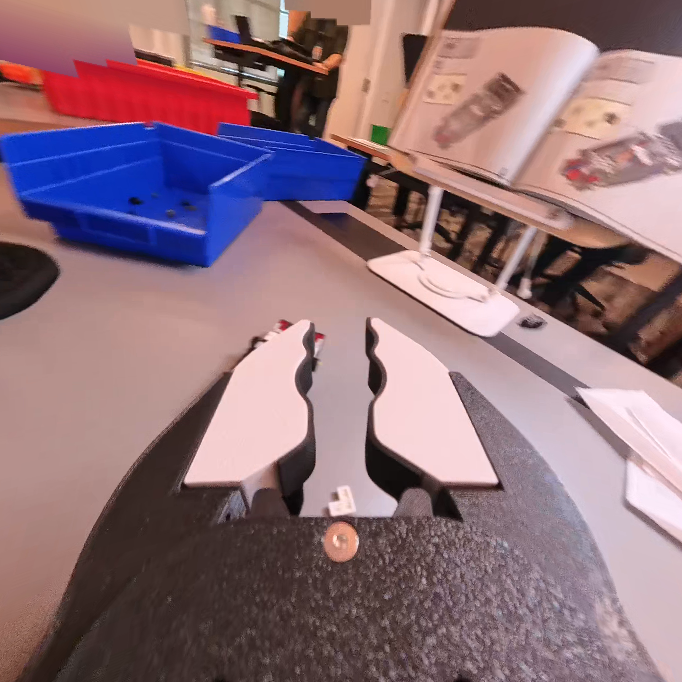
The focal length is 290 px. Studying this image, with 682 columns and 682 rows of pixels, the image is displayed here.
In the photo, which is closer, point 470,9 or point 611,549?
point 611,549

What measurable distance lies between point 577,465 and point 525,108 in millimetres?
351

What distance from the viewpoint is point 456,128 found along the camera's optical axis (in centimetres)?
34.2

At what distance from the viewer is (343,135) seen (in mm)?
4927

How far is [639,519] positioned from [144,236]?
1.792 feet

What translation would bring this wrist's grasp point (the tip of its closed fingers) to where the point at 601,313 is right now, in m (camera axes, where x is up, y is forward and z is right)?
(0.208, 2.135, 2.078)

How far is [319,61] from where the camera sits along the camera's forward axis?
299.0 cm

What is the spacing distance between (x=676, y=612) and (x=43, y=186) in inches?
26.76

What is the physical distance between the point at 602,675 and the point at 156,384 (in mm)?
265

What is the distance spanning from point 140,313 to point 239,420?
0.28 meters

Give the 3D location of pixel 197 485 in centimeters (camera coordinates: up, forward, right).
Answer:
(-3.1, 6.2, -3.1)

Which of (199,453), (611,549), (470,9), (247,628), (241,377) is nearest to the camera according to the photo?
(247,628)

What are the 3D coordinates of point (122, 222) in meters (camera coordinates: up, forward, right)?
(0.133, 0.323, -0.246)

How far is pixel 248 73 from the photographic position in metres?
3.37

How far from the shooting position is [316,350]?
0.27 metres

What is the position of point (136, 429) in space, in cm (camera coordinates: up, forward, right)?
(-6.2, 19.9, -14.2)

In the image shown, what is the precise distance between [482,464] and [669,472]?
0.32 m

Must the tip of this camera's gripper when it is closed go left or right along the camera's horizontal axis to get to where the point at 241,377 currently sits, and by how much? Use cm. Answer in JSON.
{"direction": "left", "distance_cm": 3.2}

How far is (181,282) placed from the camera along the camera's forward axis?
33.7 cm

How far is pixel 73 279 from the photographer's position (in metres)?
0.30

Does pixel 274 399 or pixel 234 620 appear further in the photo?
pixel 274 399

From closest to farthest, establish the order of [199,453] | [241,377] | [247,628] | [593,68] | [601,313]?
[247,628]
[199,453]
[241,377]
[593,68]
[601,313]

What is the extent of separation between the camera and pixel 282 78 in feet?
9.91

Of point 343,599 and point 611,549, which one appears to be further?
point 611,549

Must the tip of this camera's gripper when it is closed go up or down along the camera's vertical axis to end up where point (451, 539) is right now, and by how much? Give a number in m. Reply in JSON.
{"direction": "down", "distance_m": 0.043}

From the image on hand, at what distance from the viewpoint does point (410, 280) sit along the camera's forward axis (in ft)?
1.52

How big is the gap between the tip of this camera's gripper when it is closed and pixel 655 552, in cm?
29.1
